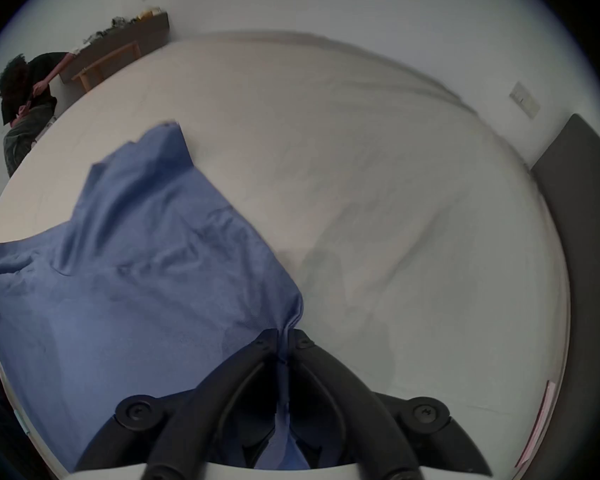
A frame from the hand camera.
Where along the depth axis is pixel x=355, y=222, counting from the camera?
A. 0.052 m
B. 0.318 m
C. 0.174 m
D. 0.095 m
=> C
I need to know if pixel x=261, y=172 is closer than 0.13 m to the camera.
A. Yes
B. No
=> B
